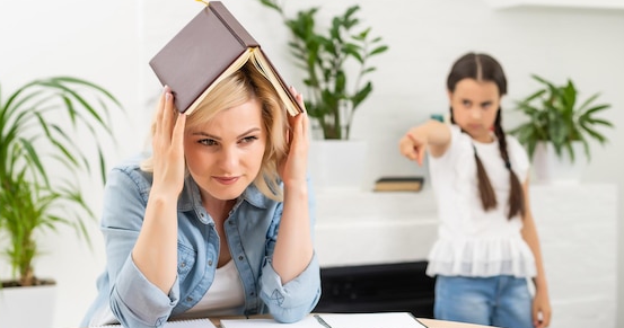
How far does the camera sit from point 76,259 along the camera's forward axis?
3038 mm

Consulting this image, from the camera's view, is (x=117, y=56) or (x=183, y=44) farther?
(x=117, y=56)

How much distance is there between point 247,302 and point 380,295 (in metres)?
1.65

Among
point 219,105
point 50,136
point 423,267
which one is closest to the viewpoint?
point 219,105

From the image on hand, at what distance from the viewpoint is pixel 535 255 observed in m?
2.73

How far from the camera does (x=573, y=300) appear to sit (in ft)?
11.5

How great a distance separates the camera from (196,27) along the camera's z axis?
1.41m

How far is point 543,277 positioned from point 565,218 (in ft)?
2.59

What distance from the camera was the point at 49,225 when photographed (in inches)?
110

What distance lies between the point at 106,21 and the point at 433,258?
1381 mm

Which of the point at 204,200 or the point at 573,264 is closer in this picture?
the point at 204,200

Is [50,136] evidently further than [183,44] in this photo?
Yes

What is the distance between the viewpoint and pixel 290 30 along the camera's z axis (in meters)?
3.26

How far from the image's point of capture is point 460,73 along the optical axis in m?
2.75

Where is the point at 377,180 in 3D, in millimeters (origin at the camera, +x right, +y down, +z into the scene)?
(249, 64, 3316)

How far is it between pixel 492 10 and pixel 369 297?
4.32ft

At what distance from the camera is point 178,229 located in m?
1.54

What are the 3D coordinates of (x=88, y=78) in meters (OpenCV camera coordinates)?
(-0.77, -0.30, 3.02)

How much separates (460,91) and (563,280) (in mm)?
1149

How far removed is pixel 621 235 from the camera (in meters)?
3.95

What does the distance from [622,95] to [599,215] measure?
66 centimetres

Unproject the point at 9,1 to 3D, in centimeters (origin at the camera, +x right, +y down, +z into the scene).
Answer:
(-100, -54, 291)

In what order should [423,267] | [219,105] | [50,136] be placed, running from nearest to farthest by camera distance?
[219,105], [50,136], [423,267]
